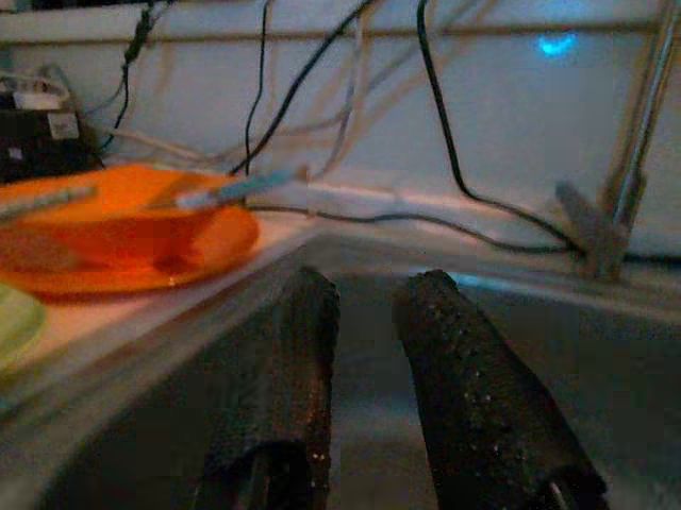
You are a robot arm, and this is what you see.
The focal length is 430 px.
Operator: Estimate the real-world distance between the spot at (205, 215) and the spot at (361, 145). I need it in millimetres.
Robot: Best guess: 184 millimetres.
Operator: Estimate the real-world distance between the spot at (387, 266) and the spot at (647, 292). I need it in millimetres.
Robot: Best guess: 202 millimetres.
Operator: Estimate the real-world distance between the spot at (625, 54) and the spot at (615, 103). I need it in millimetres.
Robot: Best guess: 35 millimetres.
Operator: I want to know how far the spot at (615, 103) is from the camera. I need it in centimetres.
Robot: About 33.1 centimetres from the camera.
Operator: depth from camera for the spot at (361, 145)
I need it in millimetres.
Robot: Depth: 439 millimetres.
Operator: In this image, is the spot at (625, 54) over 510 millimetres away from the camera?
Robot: No.
